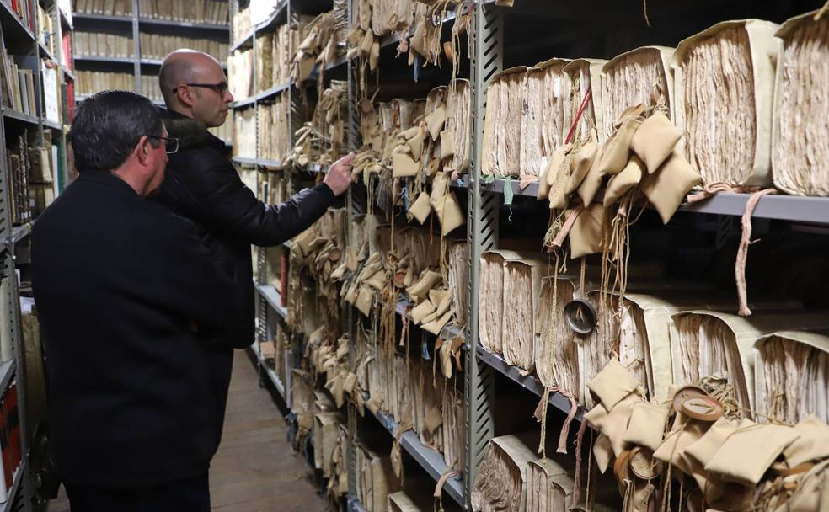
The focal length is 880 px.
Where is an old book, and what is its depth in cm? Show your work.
Position in the image: (734, 98)
Opposite edges: (727, 21), (727, 183)
Apparent size = 183 − 21 = 162 px
True size ≈ 26.7 cm
Distance from the camera = focal length × true size ÷ apparent size = 880 × 26.7 ÷ 162 = 145.0 cm
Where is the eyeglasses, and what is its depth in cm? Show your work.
Position in the image: (210, 86)
Opposite edges: (173, 88), (227, 87)
Apparent size = √((227 − 173)² + (88 − 87)²) = 54 px
True size ≈ 16.3 cm
Distance from the camera = focal length × true size ÷ apparent size = 880 × 16.3 ÷ 54 = 265.6 cm
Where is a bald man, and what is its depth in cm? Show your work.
Position in the image: (225, 191)
Opposite edges: (188, 50), (218, 440)
Apparent size = √((218 − 188)² + (440 − 50)²) = 391 px
True size ≈ 113.7 cm
Distance from the camera = focal length × true size ÷ apparent size = 880 × 113.7 ÷ 391 = 255.9 cm
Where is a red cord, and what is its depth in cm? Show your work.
Position in the image: (579, 115)
Opposite edges: (565, 143), (590, 88)
Apparent size = √((590 − 565)² + (143 − 88)²) = 60 px
True size ≈ 11.5 cm
Distance from the camera = focal length × true size ÷ apparent size = 880 × 11.5 ÷ 60 = 168.7 cm
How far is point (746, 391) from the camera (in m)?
1.47
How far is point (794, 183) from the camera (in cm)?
137.6
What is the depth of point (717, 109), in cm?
147.8
